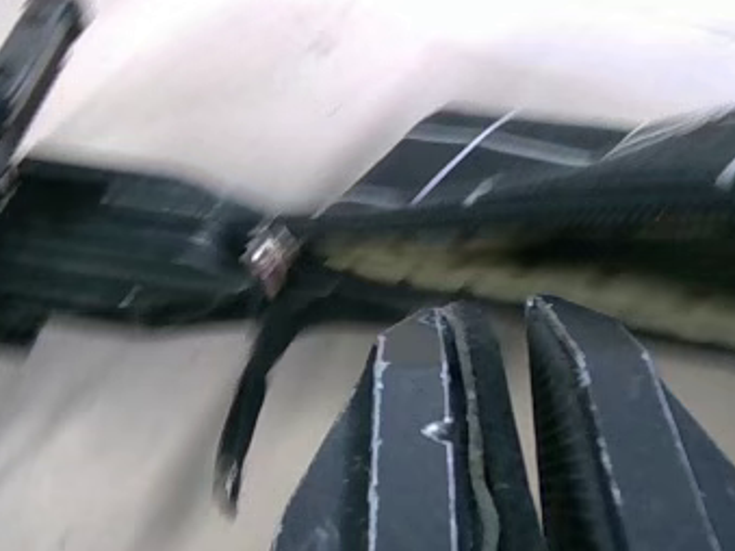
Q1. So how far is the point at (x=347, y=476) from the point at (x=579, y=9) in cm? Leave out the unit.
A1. 23.1

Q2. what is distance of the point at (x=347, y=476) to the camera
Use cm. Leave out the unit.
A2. 6.6

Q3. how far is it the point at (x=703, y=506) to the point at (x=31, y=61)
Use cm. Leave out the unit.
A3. 16.9

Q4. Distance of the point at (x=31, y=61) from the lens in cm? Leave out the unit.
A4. 18.5

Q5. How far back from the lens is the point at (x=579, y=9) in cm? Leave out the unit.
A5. 26.3

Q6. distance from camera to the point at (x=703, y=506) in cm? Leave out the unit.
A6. 6.2

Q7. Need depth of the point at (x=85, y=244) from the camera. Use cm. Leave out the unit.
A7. 17.2

